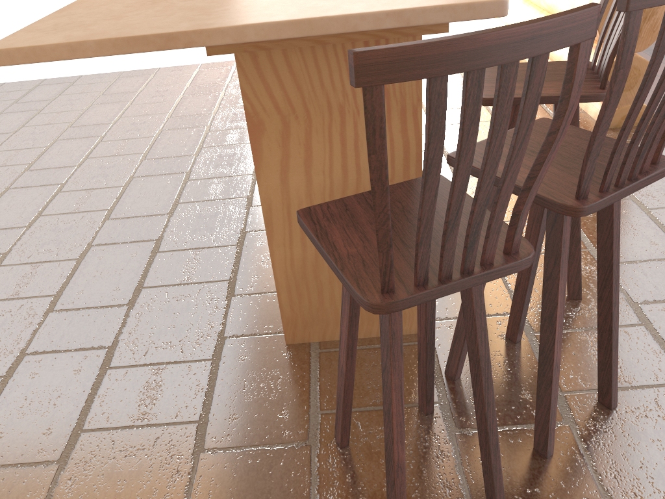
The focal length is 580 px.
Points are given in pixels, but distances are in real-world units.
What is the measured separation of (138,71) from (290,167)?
4.78m

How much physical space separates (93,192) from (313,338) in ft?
6.77

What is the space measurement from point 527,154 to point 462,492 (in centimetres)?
97

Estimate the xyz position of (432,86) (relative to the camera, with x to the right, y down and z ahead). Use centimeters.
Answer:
(14, -23, 80)

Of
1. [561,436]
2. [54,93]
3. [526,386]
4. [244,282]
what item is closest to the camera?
[561,436]

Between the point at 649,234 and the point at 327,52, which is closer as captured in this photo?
the point at 327,52

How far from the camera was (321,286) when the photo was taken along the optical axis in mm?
2100

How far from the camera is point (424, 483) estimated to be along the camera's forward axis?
66.7 inches

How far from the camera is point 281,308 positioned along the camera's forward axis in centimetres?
215

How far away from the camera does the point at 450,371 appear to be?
202 centimetres

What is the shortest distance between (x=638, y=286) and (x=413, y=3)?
1.65 meters

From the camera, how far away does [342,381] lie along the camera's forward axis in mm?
1628

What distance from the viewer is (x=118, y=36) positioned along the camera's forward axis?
1.29m

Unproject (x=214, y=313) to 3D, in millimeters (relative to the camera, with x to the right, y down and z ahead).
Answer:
(-502, 273, 2454)

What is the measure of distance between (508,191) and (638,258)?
1.82 meters

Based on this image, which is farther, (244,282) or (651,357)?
(244,282)

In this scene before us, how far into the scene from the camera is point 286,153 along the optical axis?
1.82 metres

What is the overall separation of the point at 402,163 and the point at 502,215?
32.5 inches

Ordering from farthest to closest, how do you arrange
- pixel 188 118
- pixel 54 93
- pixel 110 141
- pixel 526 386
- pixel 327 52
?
pixel 54 93, pixel 188 118, pixel 110 141, pixel 526 386, pixel 327 52

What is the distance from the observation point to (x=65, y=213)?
11.1 feet

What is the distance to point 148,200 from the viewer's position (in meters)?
3.42

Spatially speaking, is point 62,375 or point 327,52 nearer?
point 327,52

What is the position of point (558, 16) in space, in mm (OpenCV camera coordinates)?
(322, -332, 822)
